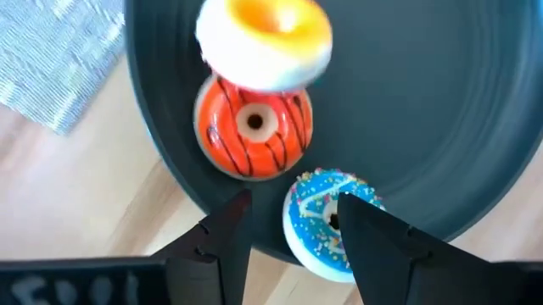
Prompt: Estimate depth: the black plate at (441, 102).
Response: 6.9 inches from the camera.

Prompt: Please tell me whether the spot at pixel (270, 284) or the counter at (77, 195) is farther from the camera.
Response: That would be the spot at pixel (270, 284).

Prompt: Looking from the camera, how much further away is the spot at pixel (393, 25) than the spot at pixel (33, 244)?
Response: Looks like 0.9 inches.

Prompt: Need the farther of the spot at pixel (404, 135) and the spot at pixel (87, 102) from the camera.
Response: The spot at pixel (404, 135) is further away.

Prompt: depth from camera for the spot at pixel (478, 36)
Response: Roughly 6.9 inches.

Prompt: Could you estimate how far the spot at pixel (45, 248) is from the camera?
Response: 5.7 inches or so.

